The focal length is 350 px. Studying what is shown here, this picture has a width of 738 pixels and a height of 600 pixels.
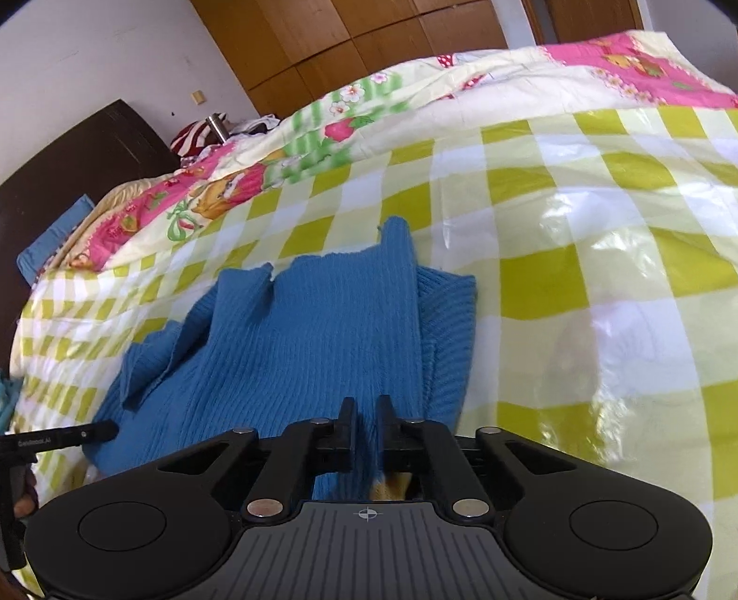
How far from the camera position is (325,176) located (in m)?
0.45

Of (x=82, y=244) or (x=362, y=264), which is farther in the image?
(x=82, y=244)

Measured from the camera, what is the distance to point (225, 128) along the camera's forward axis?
1463mm

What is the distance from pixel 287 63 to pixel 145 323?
83.17 inches

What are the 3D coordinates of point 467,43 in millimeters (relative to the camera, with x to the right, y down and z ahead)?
(552, -1474, 1551)

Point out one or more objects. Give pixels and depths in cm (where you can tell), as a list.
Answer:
- sweater (297, 343)
- yellow-green checked cover (603, 230): 19.2 cm
- dark headboard (62, 160)

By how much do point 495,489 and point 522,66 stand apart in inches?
27.47

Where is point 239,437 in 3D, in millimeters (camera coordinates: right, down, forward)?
(-34, 36, 83)

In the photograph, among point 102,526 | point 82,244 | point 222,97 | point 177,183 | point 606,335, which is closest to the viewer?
point 102,526

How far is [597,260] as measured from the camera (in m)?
0.18

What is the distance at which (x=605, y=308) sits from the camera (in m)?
0.16

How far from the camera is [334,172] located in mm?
441

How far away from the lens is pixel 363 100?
0.79 metres

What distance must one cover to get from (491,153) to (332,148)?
25.0 cm

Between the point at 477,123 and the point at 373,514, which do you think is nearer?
the point at 373,514

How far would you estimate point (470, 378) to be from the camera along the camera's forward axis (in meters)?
0.18

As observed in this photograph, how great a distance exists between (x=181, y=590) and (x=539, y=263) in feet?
0.76

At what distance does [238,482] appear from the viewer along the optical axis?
0.07 meters
